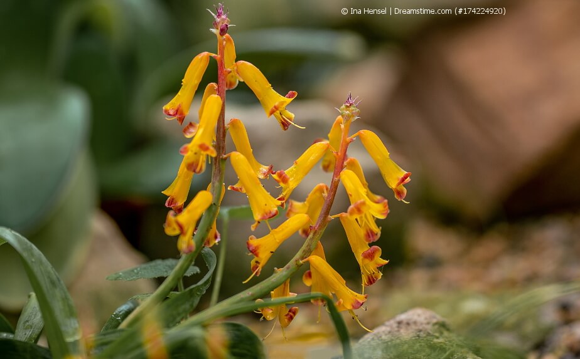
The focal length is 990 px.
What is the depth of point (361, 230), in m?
0.41
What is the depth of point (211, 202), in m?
0.39
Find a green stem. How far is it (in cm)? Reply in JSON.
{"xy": [209, 211], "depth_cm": 39.4}
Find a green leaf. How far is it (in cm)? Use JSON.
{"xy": [164, 314], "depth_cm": 37.9}
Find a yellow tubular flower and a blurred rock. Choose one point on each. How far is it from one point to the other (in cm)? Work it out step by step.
Yellow tubular flower: pixel (203, 136), depth ≈ 38.7 cm
Blurred rock: pixel (412, 339), depth ≈ 42.3 cm
Difference in the image plane ≈ 12.1 cm
Depth difference = 42.3 - 38.7 = 3.6 cm
Total distance = √(difference in the image plane² + depth difference²) = √(12.1² + 3.6²) = 12.6 cm
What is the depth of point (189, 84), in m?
0.41
